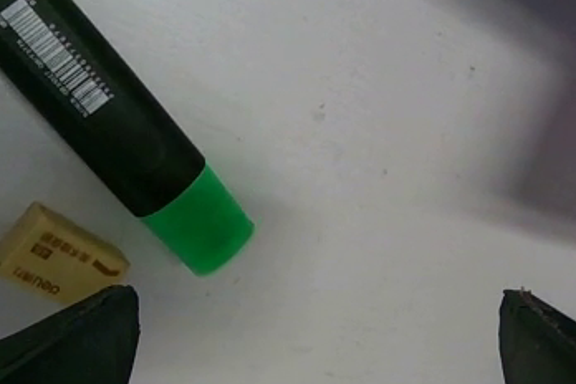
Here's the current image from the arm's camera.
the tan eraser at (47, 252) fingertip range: 3.4 inches.
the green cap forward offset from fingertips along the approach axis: 1.9 inches.
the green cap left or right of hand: Left.
